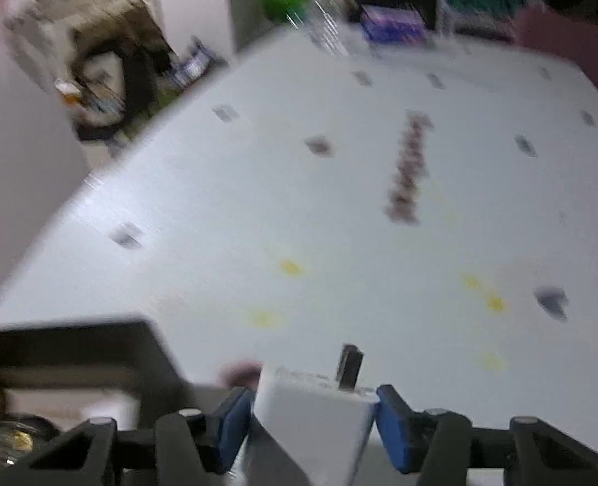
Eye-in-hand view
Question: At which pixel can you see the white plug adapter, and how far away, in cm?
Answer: (313,423), 11 cm

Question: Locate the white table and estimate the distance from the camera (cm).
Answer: (362,219), 35 cm

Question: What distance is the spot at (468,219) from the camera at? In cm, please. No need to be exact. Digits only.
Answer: 34

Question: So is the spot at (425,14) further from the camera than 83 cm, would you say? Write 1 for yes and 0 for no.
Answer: 1

